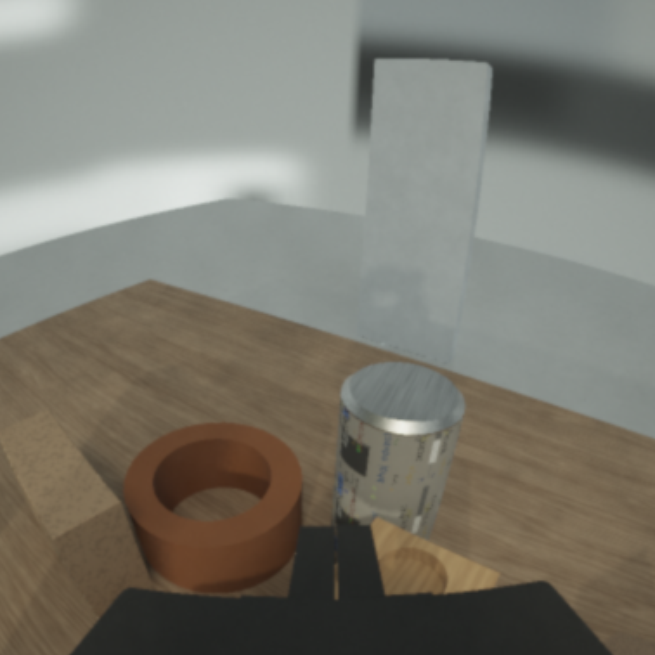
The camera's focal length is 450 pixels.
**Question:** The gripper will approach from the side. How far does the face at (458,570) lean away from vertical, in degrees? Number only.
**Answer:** 90

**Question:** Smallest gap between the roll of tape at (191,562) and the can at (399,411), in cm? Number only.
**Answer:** 2.0

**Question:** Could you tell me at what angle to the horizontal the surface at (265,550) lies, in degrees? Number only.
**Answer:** 90

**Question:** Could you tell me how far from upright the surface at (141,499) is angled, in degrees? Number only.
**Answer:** 90

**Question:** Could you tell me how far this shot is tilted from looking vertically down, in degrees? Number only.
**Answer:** 66

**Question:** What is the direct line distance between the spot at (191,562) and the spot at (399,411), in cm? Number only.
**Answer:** 14.2

